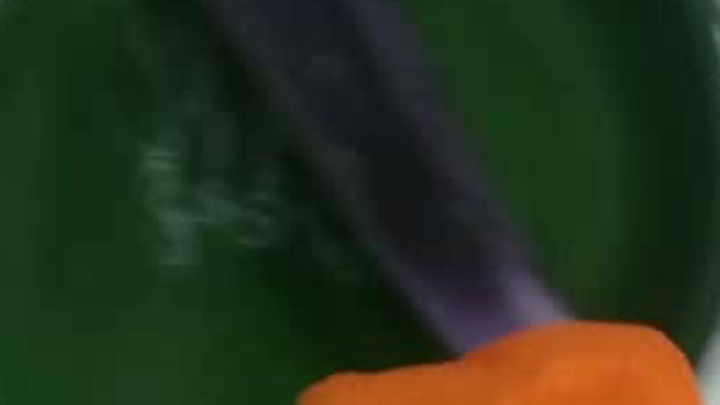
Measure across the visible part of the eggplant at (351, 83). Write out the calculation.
Real size ≈ 3.6 cm
Opposite edges: (279, 128), (419, 42)
Apparent size = sqrt((419 - 279)^2 + (128 - 42)^2) = 164 px
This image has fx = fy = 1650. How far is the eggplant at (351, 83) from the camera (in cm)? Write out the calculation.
Distance from the camera = focal length * real size / apparent size = 1650 * 3.6 / 164 = 36.2 cm
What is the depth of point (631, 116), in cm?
37.7
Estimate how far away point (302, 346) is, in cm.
38.1
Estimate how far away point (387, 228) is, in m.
0.357
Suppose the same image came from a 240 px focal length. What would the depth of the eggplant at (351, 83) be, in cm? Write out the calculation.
Distance from the camera = focal length * real size / apparent size = 240 * 3.6 / 164 = 5.3 cm
